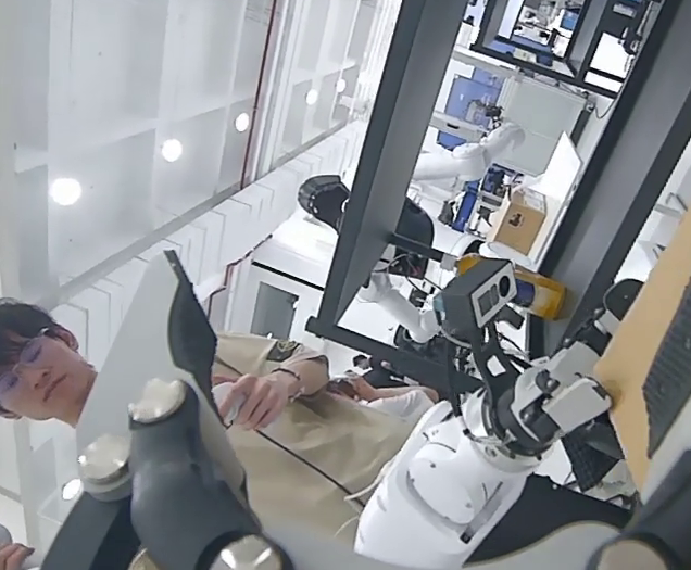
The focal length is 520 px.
viewer distance to the spot at pixel (161, 442): 8.5 cm
viewer distance to the spot at pixel (89, 564): 8.3 cm
viewer distance to the spot at pixel (61, 564): 8.4 cm
viewer distance to the spot at pixel (117, 374): 10.0 cm
viewer distance to the spot at pixel (580, 566): 6.3 cm
